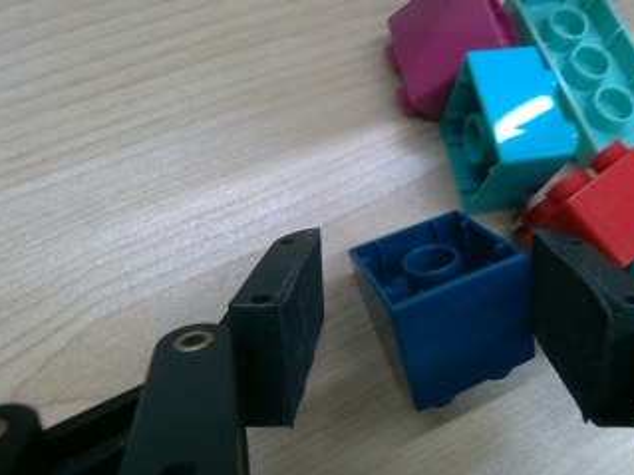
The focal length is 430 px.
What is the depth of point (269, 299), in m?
0.069
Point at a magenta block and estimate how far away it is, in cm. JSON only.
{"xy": [440, 40], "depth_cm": 11.7}
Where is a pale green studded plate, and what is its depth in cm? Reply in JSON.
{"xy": [601, 68], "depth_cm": 13.7}
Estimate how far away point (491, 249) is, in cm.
8.6
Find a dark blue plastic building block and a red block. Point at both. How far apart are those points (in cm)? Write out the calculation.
Dark blue plastic building block: pixel (450, 299), depth ≈ 7.5 cm
Red block: pixel (625, 199), depth ≈ 9.6 cm
Difference in the image plane ≈ 4.7 cm
Depth difference = 9.6 − 7.5 = 2.1 cm
Straight-line distance = √(difference in the image plane² + depth difference²) = √(4.7² + 2.1²) = 5.1 cm
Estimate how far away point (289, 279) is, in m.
0.074
